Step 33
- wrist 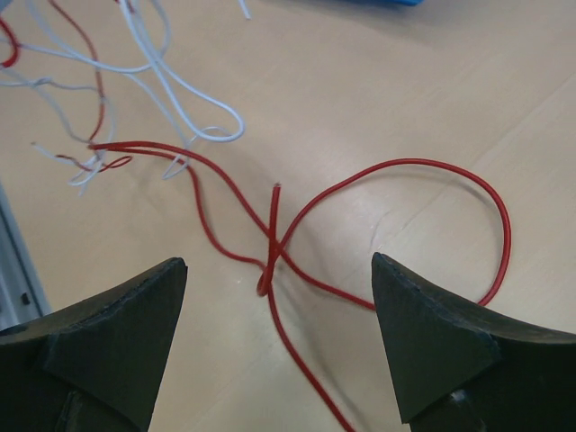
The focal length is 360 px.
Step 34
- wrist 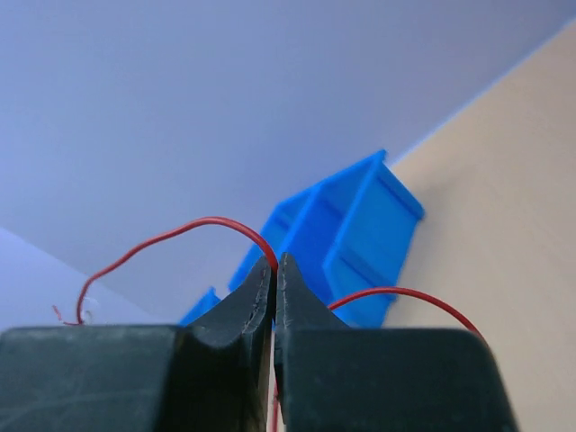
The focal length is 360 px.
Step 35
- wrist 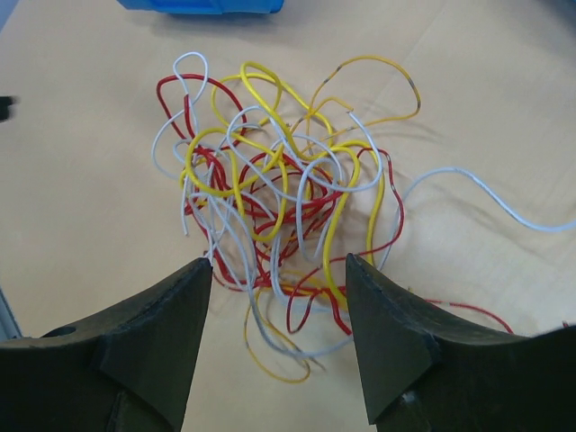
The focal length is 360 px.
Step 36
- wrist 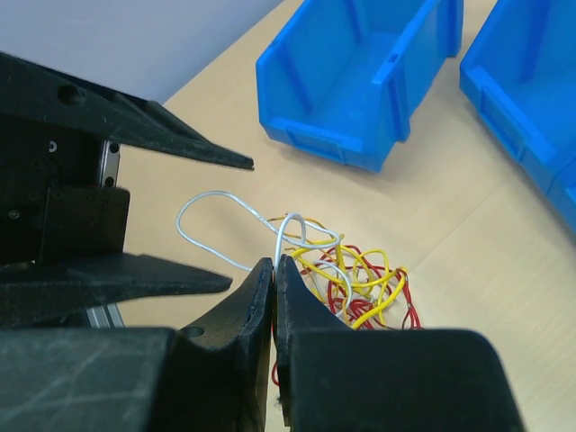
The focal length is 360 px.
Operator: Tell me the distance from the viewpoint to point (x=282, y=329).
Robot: 7.6 centimeters.
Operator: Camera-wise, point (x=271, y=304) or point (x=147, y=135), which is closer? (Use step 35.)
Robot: Point (x=271, y=304).
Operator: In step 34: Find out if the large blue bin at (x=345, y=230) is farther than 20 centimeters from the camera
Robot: Yep.
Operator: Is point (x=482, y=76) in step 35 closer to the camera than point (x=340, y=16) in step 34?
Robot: Yep.
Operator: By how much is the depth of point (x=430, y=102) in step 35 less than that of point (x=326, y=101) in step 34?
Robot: 46.6 centimeters.
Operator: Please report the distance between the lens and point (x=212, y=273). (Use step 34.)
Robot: 94.4 centimeters.
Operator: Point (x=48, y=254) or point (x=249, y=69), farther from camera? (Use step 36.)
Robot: Point (x=249, y=69).
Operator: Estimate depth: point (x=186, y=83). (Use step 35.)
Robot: 28.0 centimeters.
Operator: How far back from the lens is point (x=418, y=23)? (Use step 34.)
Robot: 57.2 centimeters.
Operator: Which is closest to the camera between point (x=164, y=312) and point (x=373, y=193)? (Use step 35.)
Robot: Point (x=164, y=312).
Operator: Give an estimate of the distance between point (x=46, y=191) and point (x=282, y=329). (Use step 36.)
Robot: 15.4 centimeters.
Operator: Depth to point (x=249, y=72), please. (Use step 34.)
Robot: 64.1 centimeters.
